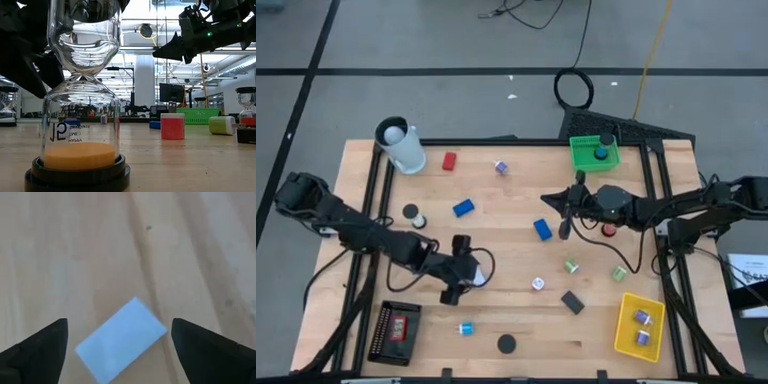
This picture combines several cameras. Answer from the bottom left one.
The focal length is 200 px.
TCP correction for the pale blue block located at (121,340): right 0.01 m; down 0.03 m
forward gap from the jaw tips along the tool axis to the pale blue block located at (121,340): 0.03 m
